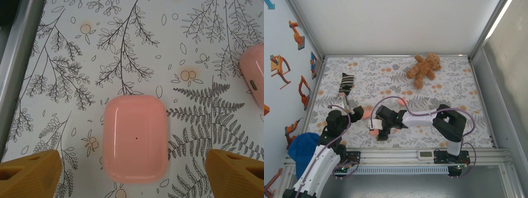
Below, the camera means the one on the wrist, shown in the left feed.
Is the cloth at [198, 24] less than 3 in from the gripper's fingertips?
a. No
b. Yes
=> a
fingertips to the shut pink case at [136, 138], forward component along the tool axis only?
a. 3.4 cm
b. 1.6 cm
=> b
